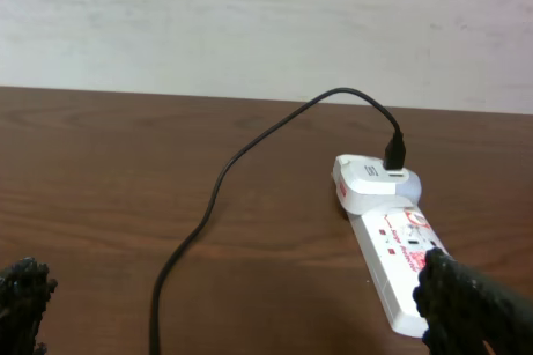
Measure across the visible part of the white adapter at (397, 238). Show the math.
Actual size ≈ 6.3 cm
Opposite edges: (363, 253), (429, 226)
Apparent size = √((429 - 363)² + (253 - 226)²) = 71 px
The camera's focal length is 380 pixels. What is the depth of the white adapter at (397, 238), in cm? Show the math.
Depth = focal length · actual size / apparent size = 380 · 6.3 / 71 = 33.7 cm
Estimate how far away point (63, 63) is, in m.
0.602
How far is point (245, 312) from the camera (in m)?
0.276
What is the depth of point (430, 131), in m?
0.550
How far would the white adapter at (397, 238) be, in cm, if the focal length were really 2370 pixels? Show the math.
Depth = focal length · actual size / apparent size = 2370 · 6.3 / 71 = 210.3 cm
